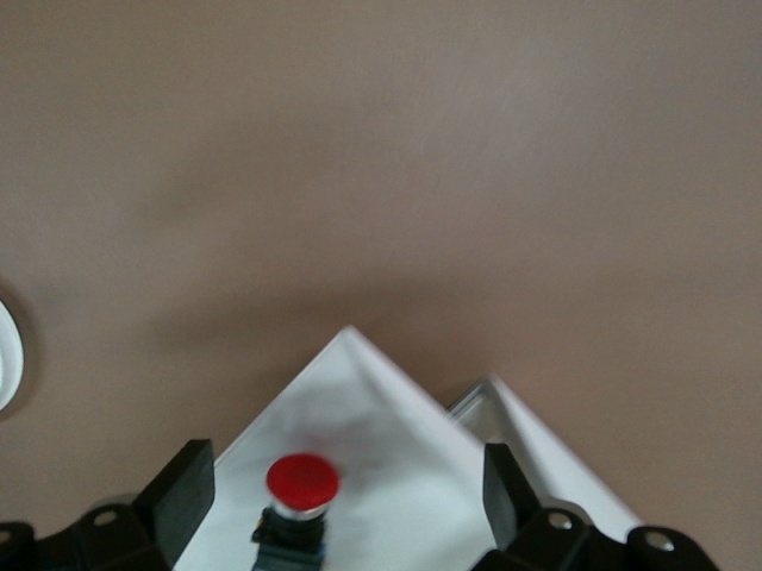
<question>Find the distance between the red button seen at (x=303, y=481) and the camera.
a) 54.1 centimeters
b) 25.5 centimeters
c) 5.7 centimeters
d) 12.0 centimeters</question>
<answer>b</answer>
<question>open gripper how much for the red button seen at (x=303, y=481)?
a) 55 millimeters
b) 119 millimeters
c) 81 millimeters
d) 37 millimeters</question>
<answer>d</answer>
